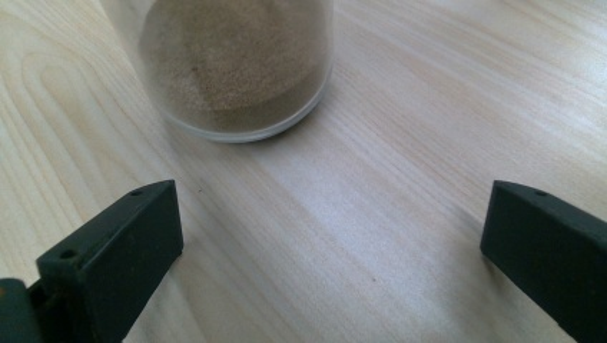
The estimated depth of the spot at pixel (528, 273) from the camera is 0.082 m.
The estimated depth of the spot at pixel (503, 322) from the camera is 0.119 m.
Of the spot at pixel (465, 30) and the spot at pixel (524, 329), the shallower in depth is the spot at pixel (524, 329).
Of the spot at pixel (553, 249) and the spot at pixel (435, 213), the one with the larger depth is the spot at pixel (435, 213).
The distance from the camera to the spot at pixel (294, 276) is 0.127 m.
